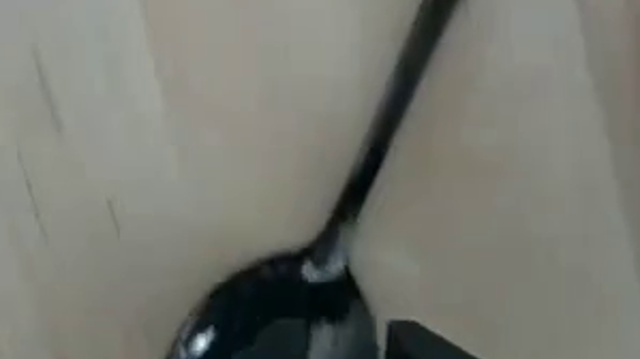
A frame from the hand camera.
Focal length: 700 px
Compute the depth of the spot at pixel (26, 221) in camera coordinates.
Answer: approximately 156 millimetres
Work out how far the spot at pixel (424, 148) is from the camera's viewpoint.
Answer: approximately 156 millimetres
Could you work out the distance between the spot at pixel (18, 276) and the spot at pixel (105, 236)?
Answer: approximately 23 millimetres
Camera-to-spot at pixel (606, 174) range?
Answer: approximately 156 millimetres
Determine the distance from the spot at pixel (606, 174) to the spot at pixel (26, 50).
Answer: approximately 132 millimetres
